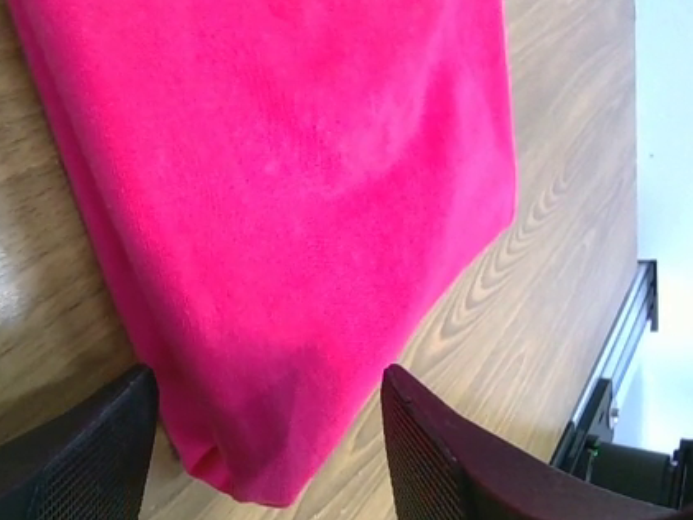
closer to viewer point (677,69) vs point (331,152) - Point (331,152).
